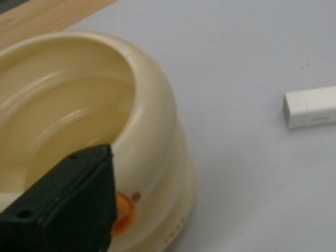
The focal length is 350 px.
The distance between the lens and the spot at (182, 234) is 20.9 cm.
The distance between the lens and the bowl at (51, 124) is 20.2 cm.
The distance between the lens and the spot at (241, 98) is 25.7 cm.
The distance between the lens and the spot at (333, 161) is 21.6 cm.
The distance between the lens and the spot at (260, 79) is 26.3 cm.
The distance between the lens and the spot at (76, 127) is 20.5 cm.
